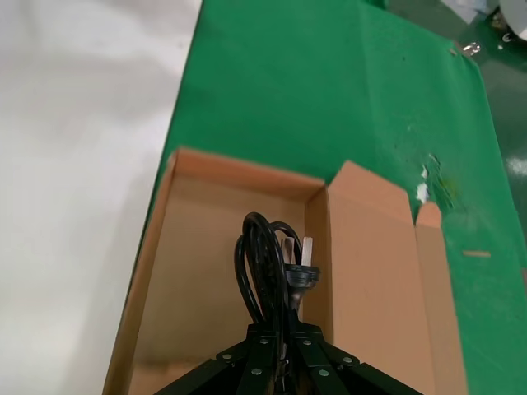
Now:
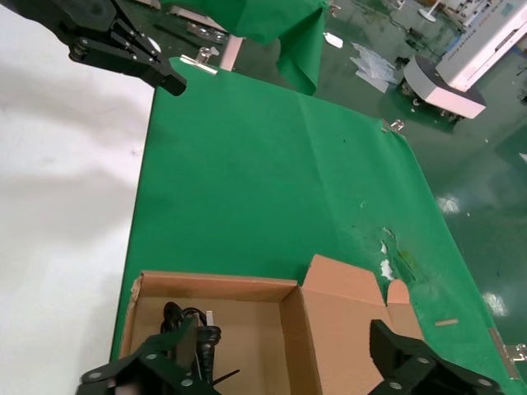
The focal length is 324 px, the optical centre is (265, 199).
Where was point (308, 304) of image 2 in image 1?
[332, 203]
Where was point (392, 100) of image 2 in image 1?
[477, 33]
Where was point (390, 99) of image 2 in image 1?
[475, 31]
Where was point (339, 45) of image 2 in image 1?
out of view
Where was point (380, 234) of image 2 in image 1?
[423, 159]
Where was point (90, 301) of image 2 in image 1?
[132, 171]
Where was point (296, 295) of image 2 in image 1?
[322, 196]
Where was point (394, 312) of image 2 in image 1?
[420, 232]
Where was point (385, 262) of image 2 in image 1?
[423, 186]
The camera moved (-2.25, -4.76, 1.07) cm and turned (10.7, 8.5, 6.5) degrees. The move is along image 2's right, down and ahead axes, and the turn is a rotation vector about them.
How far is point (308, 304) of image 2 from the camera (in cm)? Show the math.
In image 1: (332, 203)
Lens distortion: small
With the camera's turn undone = (332, 203) rotated by (-10.7, -8.5, -6.5) degrees = (287, 259)
Shift in y = 259 − 304 = -45 px
Pixels from centre = 259 − 199 = 60 px
Depth = (focal length × move down − pixels from centre × move ahead) ÷ shift = (324 × (-4.76) − 60 × 1.07) ÷ (-45) = (-1542.24 − 64.2) ÷ (-45) = -1606.44 ÷ (-45) = 35.7 cm
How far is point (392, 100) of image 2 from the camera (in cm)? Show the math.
In image 1: (477, 33)
Lens distortion: small
With the camera's turn undone = (477, 33) rotated by (-10.7, -8.5, -6.5) degrees = (388, 96)
Shift in x = 388 − 392 = -4 px, too small to triangulate
Depth ≈ 279.7 cm
